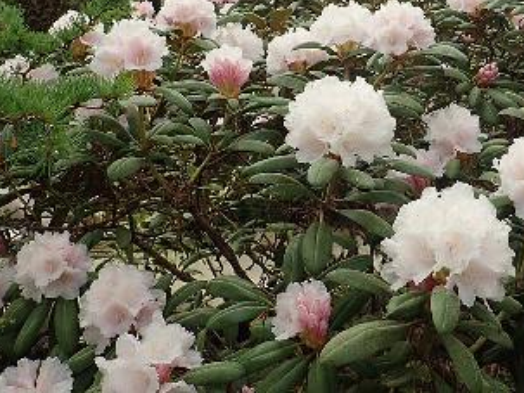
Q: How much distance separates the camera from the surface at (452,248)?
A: About 1.33 m.
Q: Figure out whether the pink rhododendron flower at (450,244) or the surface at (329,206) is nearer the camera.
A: The pink rhododendron flower at (450,244).
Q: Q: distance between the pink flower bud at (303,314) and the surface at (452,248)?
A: About 0.20 m.
